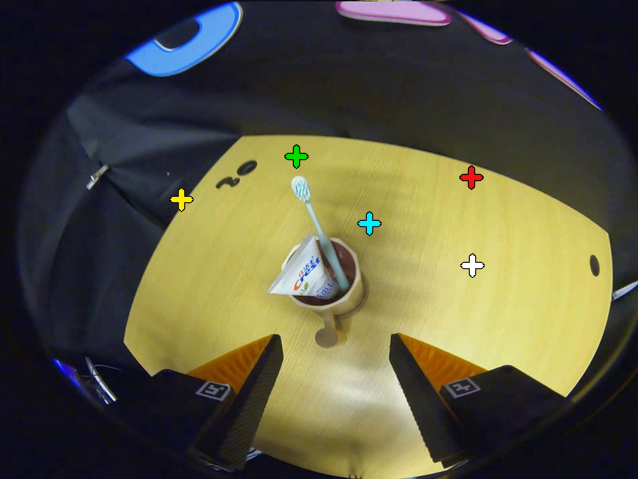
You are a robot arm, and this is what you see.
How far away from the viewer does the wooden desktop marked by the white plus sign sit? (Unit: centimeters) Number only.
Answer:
24.9
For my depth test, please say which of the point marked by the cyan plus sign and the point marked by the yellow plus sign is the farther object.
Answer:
point marked by the yellow plus sign
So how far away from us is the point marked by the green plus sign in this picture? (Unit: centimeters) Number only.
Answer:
45.5
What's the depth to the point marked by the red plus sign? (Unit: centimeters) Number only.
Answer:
31.7
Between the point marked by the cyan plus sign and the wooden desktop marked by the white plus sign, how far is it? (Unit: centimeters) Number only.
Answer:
17.6
